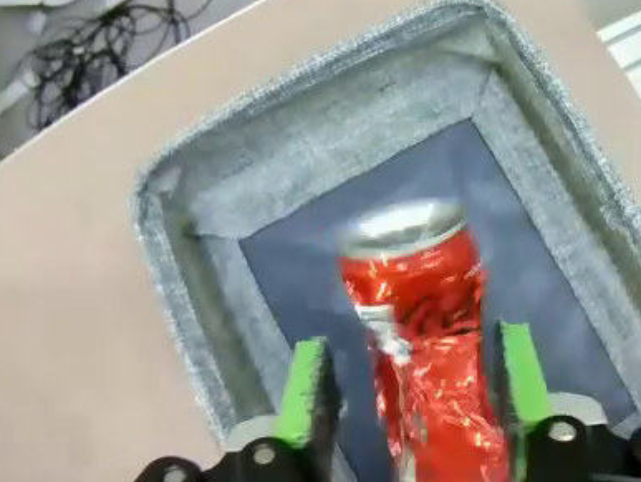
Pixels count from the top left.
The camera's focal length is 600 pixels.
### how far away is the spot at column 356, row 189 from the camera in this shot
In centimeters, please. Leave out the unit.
35.9

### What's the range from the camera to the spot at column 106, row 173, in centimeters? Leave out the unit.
40.9

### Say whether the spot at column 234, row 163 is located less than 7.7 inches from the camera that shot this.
no

